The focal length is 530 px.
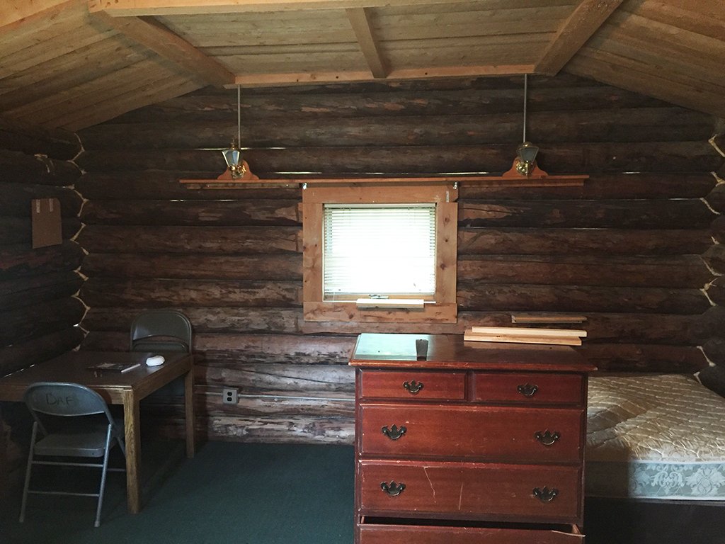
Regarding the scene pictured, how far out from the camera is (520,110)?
4387mm

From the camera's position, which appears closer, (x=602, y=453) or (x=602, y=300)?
(x=602, y=453)

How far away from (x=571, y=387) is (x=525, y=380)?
21cm

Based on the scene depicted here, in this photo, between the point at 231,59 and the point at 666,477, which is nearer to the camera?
the point at 666,477

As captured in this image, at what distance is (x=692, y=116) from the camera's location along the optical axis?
422cm

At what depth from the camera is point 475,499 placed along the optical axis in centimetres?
262

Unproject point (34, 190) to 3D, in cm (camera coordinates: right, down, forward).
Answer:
(-264, -65, 422)

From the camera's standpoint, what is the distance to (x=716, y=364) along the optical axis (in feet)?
14.1

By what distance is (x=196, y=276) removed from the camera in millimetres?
4750

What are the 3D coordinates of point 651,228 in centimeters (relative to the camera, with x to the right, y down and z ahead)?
(241, -36, 438)

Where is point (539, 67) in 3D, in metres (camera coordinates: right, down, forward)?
(1.40, -1.62, 4.18)

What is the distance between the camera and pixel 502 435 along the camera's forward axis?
259 cm

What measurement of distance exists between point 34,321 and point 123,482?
1.46 metres

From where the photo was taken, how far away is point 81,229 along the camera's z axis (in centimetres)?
480

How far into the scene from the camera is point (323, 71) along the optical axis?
14.5 ft

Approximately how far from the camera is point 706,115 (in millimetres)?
4211

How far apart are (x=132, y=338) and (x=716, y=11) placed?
4666 mm

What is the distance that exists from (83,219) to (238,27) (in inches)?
97.2

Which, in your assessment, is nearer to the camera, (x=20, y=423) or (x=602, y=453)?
(x=602, y=453)

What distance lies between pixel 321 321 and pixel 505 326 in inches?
62.7

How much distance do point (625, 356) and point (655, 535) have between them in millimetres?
1749
